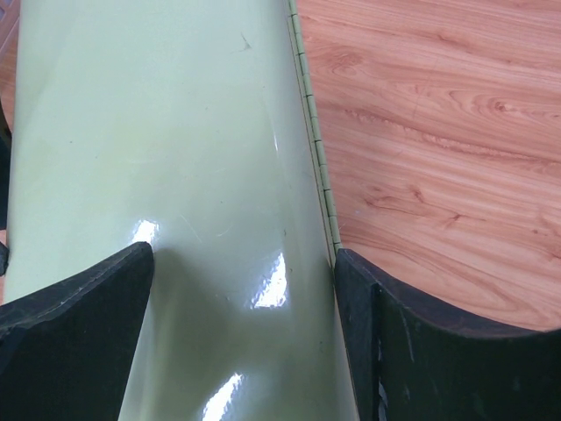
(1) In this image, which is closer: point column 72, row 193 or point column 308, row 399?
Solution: point column 308, row 399
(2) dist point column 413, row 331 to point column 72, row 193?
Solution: The distance is about 15.4 centimeters.
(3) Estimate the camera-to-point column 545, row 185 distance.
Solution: Somewhere near 35.4 centimeters.
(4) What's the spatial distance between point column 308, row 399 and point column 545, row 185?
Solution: Around 32.9 centimeters, point to point.
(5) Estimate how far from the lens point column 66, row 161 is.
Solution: I'd estimate 17.0 centimeters.
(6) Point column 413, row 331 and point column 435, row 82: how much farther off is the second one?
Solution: That's about 31.0 centimeters.
